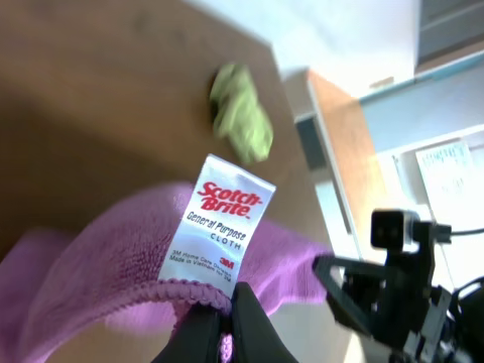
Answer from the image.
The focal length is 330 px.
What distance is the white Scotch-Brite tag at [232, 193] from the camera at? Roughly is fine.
approx. 9 cm

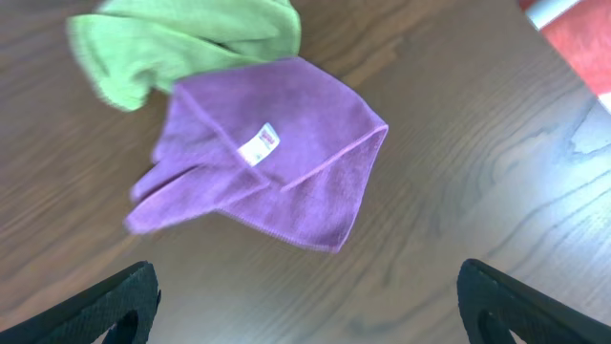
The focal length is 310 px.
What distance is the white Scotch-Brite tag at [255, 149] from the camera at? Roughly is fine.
approx. 28 cm

